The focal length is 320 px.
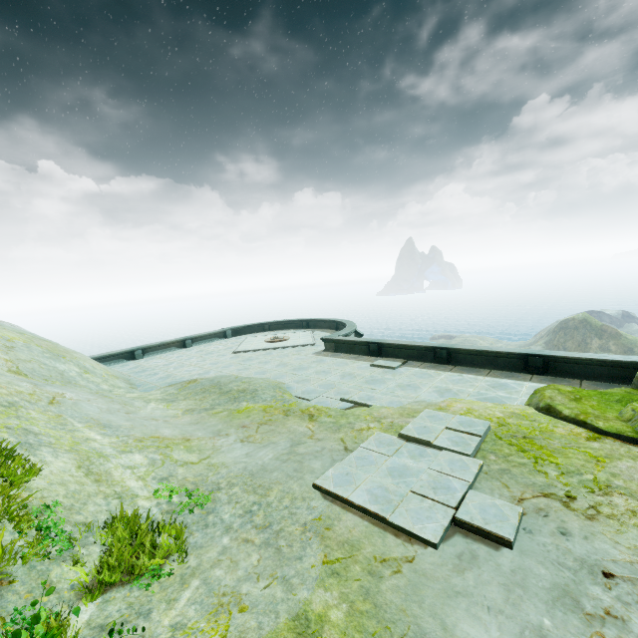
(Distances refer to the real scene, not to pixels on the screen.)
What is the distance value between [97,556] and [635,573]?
23.5 feet

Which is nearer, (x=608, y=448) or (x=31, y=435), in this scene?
(x=31, y=435)

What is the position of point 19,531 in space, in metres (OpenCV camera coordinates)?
(-4.01, 2.85, 4.27)

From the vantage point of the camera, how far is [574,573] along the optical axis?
4.08 meters

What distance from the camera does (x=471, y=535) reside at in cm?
478

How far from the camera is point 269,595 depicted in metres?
4.04

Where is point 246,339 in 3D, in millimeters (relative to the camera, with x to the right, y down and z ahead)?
(-5930, 1677, 26172)

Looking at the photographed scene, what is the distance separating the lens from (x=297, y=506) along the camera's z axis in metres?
5.65

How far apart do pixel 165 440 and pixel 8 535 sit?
12.3 feet

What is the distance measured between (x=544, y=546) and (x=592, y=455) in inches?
117

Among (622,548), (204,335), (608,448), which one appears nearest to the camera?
(622,548)

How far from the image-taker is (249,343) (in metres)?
24.3

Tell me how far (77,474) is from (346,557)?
4.90 m

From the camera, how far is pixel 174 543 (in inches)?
194

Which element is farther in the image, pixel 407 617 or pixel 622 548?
pixel 622 548

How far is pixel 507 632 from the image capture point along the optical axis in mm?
3521

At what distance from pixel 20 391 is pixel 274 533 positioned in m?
7.22

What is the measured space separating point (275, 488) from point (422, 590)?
3.04 m

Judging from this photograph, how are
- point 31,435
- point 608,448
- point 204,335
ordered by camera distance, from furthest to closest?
1. point 204,335
2. point 608,448
3. point 31,435

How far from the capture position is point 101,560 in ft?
14.2

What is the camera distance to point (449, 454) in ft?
21.7

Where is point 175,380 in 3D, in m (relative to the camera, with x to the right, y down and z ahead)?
(-7.41, 3.18, 16.53)

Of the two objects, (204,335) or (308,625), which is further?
(204,335)
